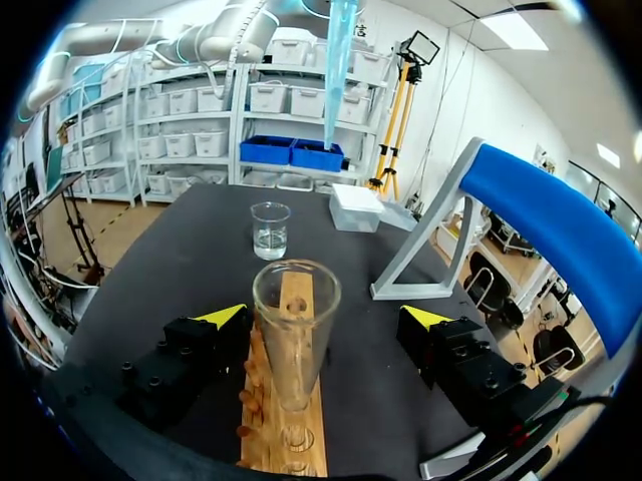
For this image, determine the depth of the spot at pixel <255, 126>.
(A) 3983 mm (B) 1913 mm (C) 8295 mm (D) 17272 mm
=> (B)
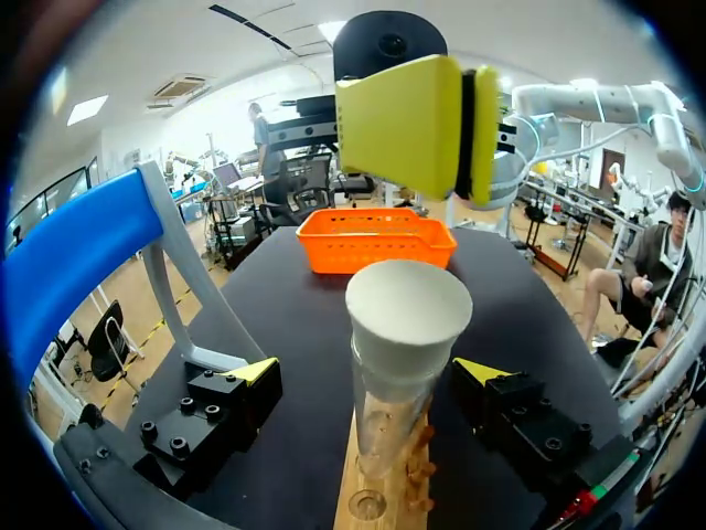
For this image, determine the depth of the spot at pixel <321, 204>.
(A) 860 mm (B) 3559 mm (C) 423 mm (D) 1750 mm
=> (D)
